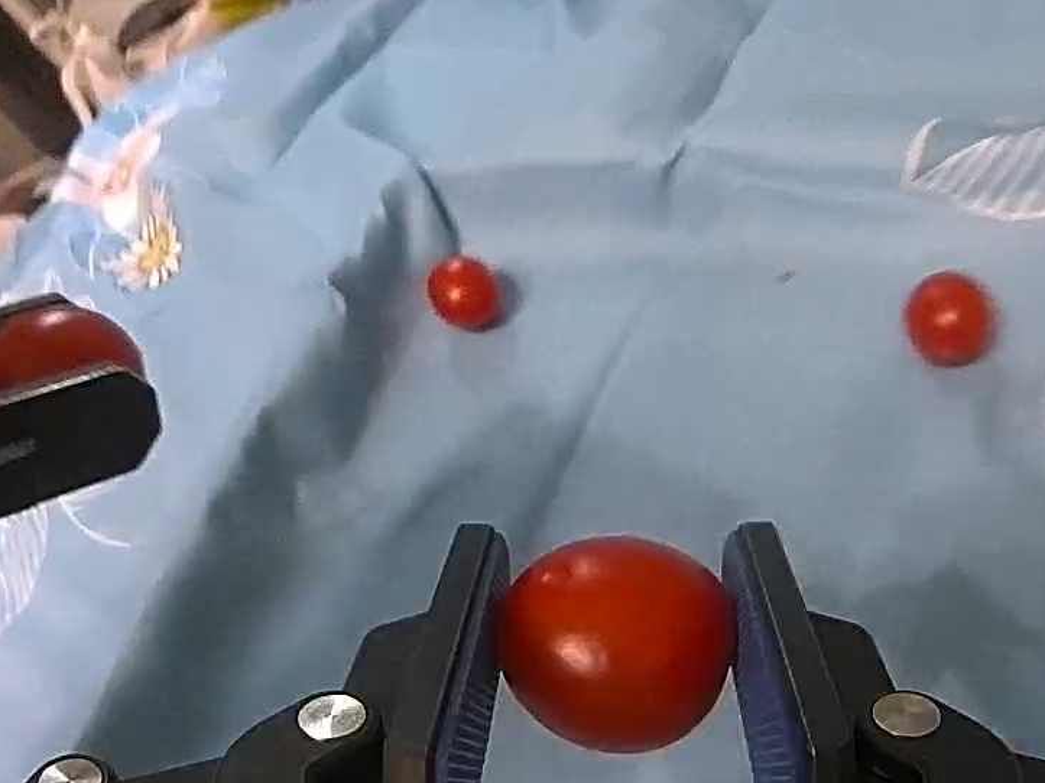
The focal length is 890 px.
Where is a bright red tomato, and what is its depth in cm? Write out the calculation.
Location: (947, 315)
Endpoints: (948, 272), (948, 366)
Size in the image = 366 - 272 = 94 px
Actual size ≈ 2.8 cm
Distance from the camera = focal length * actual size / size in the image = 890 * 2.8 / 94 = 26.5 cm
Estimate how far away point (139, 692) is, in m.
0.21
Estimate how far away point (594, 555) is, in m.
0.11
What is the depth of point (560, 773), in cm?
20.1
